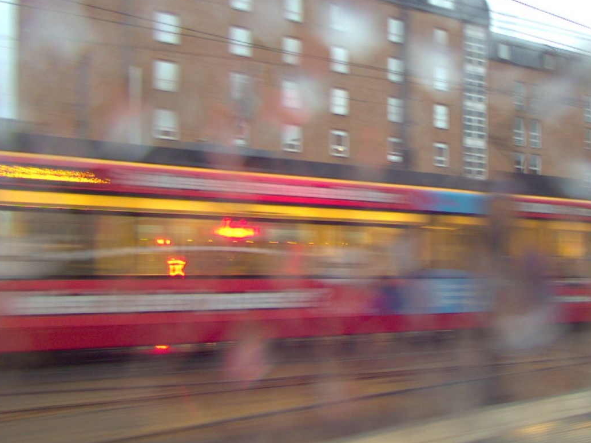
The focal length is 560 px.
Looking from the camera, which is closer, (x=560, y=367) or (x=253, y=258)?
(x=253, y=258)

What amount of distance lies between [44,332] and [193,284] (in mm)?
2102

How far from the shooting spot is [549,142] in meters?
44.9

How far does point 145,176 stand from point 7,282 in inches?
92.2

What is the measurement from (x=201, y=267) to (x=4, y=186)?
112 inches

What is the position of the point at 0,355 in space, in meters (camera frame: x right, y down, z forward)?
(-4.10, 1.84, 8.56)

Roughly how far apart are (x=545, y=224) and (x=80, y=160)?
9093 millimetres

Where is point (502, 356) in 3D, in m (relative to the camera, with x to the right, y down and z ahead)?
(4.25, 2.69, 11.04)

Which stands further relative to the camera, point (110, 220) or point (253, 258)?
point (253, 258)

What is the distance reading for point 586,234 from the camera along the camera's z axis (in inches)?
483

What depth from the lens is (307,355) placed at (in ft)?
31.7

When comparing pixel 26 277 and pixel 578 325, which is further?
pixel 578 325

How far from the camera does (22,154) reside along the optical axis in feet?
28.4

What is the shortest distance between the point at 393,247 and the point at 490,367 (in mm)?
3265

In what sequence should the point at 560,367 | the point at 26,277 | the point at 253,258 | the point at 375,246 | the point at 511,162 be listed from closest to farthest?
the point at 26,277 → the point at 253,258 → the point at 375,246 → the point at 560,367 → the point at 511,162

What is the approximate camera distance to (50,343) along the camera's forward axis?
855 cm

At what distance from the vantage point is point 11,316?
8.44m

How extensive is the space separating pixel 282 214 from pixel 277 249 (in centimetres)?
60

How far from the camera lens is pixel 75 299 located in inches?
342

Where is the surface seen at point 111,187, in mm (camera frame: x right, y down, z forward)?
(-2713, -469, 9034)

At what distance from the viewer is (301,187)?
32.8 ft

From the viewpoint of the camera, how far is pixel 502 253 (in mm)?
11429

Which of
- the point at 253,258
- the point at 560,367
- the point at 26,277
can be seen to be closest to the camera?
the point at 26,277
